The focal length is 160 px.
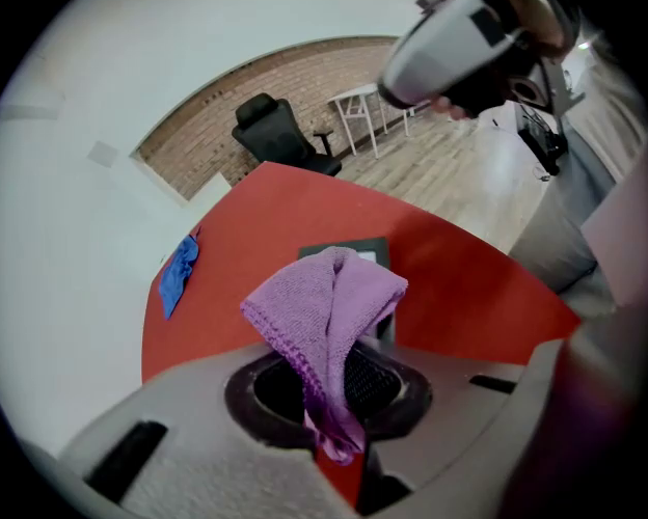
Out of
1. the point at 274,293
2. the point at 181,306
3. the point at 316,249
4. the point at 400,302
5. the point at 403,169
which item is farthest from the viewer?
the point at 403,169

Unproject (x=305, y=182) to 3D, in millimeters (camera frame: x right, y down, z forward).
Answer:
(-42, -179, 338)

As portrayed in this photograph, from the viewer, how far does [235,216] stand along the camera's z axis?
399 mm

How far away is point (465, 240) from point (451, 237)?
0.018m

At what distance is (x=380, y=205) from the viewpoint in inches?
8.60

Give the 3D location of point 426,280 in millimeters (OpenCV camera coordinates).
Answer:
(104, 22, 143)

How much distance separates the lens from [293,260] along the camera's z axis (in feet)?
0.740

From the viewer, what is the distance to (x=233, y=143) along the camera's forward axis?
1.112 m

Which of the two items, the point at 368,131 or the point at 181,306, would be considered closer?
the point at 181,306

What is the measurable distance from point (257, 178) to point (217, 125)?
1.193 meters

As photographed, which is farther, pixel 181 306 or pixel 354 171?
pixel 354 171

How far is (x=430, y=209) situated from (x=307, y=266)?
1.310m

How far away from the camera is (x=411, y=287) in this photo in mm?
146

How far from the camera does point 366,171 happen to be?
1558mm

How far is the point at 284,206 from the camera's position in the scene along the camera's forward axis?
1.040ft

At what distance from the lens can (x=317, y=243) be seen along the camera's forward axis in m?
0.225

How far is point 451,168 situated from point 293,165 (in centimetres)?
150.0

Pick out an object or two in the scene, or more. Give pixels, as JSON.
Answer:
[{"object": "purple cloth", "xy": [328, 304]}]
